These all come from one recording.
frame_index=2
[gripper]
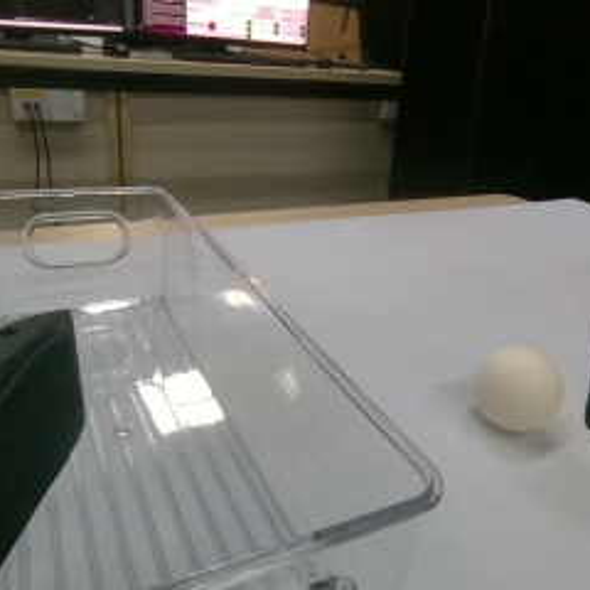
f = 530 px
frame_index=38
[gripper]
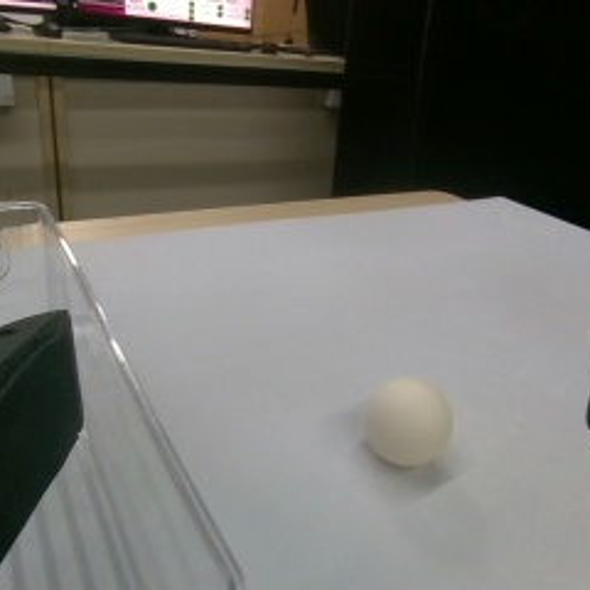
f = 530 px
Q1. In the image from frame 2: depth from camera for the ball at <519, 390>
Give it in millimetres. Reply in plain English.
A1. The camera sees the ball at <519, 390> at a depth of 231 millimeters.

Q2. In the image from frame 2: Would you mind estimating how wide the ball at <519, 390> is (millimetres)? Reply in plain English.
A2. The estimated width of the ball at <519, 390> is 38 millimeters.

